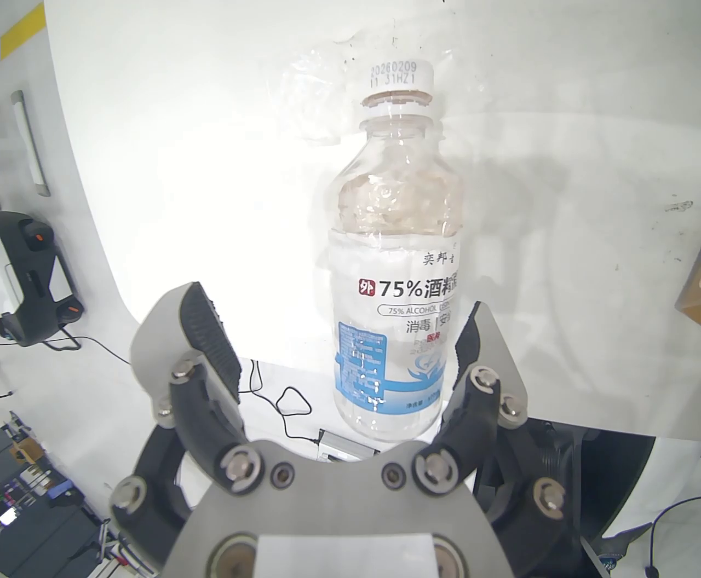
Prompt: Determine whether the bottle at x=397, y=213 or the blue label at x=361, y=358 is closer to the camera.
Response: The bottle is closer.

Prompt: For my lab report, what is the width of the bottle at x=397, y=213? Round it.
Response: About 0.05 m, judging by the image.

